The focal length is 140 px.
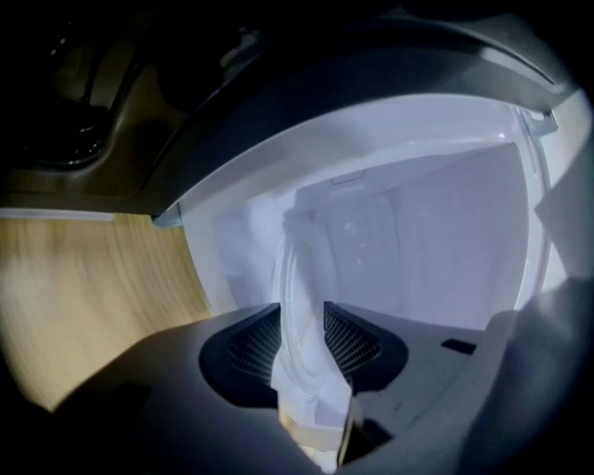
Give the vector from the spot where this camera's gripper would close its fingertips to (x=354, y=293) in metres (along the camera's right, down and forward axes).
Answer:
(0.120, 0.081, 0.192)

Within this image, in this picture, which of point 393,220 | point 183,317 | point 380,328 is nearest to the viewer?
point 380,328

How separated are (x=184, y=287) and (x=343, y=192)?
0.272 m

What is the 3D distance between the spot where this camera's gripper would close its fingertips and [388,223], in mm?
249

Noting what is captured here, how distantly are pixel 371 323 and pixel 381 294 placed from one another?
0.899 ft

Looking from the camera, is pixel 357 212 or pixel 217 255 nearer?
pixel 217 255

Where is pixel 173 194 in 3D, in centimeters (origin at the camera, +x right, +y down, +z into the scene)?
(-6.5, -2.2, 5.6)

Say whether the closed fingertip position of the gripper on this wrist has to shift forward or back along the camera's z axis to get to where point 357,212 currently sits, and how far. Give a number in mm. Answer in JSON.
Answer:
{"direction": "forward", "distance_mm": 179}

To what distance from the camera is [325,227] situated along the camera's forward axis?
31.6 cm

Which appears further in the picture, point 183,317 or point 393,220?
point 393,220

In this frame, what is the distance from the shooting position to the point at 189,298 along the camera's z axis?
0.287 ft

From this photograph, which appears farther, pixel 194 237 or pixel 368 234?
pixel 368 234

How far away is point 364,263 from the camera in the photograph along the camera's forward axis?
29.5 cm

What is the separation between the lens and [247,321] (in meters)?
0.069

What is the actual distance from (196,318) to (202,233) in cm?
7.3

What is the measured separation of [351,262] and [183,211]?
12.33 inches

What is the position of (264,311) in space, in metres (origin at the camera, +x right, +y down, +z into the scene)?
(-0.023, 0.051, 0.087)

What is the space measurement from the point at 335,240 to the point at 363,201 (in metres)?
0.106

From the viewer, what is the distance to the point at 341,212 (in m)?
0.300

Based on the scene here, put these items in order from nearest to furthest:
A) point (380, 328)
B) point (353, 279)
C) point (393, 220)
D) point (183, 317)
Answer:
point (380, 328)
point (183, 317)
point (393, 220)
point (353, 279)

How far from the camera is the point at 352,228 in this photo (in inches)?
11.83

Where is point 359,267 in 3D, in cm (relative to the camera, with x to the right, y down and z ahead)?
(13.6, 7.1, 29.9)

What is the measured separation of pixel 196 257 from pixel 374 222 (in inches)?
12.10

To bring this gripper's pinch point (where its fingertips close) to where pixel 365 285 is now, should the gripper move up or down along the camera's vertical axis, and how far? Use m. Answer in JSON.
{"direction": "down", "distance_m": 0.058}

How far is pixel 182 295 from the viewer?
82 mm

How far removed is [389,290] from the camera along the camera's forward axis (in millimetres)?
271

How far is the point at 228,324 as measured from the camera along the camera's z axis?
0.064 metres
